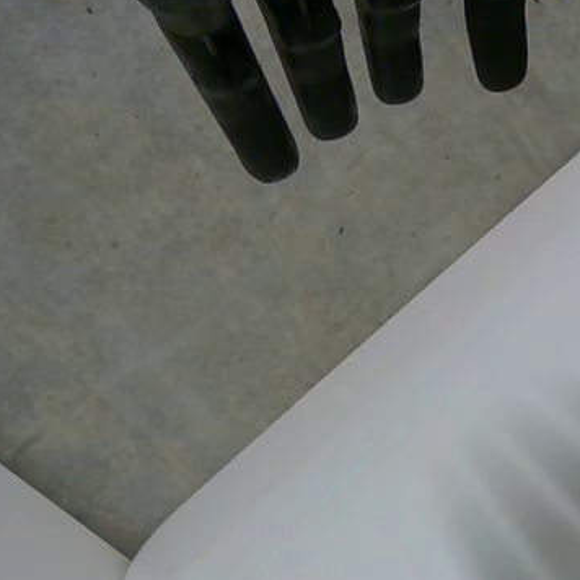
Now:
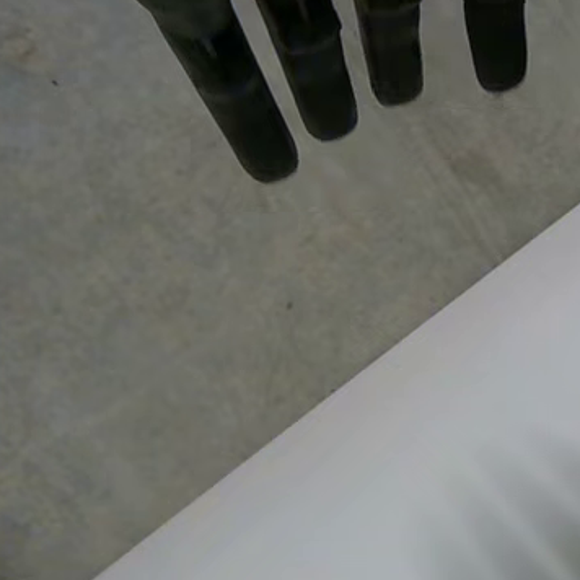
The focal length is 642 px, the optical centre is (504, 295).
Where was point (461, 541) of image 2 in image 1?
[564, 408]
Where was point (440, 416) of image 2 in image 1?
[514, 312]
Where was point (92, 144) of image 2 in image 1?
[132, 72]
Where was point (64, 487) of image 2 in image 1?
[138, 423]
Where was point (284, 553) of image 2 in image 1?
[369, 454]
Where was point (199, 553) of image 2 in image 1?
[279, 470]
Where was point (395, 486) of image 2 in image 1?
[478, 378]
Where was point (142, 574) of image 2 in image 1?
[224, 498]
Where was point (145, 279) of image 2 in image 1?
[198, 210]
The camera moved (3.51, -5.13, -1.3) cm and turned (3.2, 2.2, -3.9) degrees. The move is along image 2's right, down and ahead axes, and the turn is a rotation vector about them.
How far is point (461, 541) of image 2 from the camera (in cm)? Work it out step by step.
In image 1: (564, 408)
Lens distortion: small
With the camera's turn undone = (564, 408) rotated by (-3.2, -2.2, 3.9) degrees = (531, 448)
Disparity in y = 448 - 541 = -93 px
Pixels from centre = 448 - 295 = 153 px
Depth = (focal length · move down - pixels from centre · move ahead) / disparity = (642 · (-5.13) - 153 · (-1.3)) / (-93) = (-3293.46 - (-198.9)) / (-93) = -3094.56 / (-93) = 33.3 cm
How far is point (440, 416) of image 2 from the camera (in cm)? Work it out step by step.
In image 1: (514, 312)
Lens distortion: small
With the camera's turn undone = (514, 312) rotated by (-3.2, -2.2, 3.9) degrees = (487, 348)
Disparity in y = 348 - 416 = -68 px
Pixels from centre = 348 - 295 = 53 px
Depth = (focal length · move down - pixels from centre · move ahead) / disparity = (642 · (-5.13) - 53 · (-1.3)) / (-68) = (-3293.46 - (-68.9)) / (-68) = -3224.56 / (-68) = 47.4 cm
